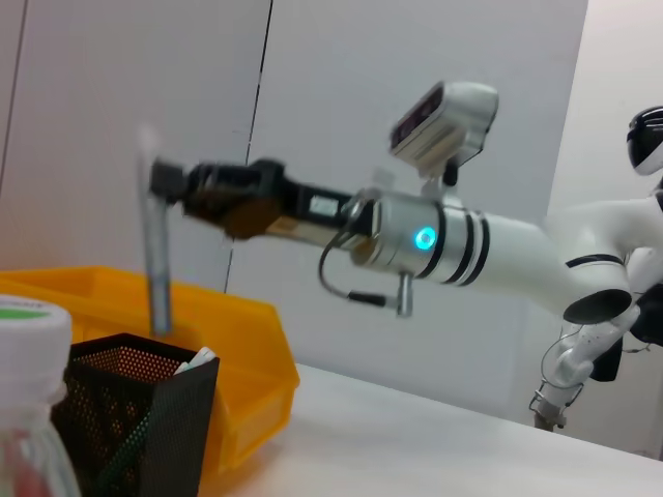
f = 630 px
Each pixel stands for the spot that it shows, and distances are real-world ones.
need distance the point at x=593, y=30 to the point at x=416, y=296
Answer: It comes to 1986 mm.
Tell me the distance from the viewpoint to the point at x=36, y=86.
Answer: It's 512 mm away.
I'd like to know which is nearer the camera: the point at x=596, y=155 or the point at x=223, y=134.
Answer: Going with the point at x=223, y=134.
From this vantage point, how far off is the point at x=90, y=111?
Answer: It's 575 mm away.
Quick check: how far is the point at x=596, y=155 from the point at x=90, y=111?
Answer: About 2184 mm apart.
